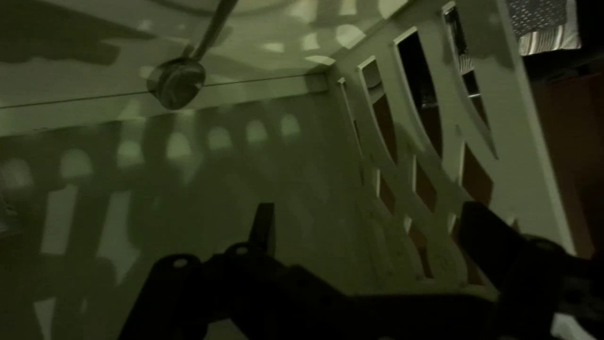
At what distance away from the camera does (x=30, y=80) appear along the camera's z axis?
25.7cm

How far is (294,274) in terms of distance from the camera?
9.5 centimetres

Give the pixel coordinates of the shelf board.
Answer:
(513, 132)

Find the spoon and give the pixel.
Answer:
(182, 83)

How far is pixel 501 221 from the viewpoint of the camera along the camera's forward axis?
13.2cm

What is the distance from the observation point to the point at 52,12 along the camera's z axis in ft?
0.623

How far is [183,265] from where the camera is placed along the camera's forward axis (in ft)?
0.346

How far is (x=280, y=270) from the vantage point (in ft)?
0.317
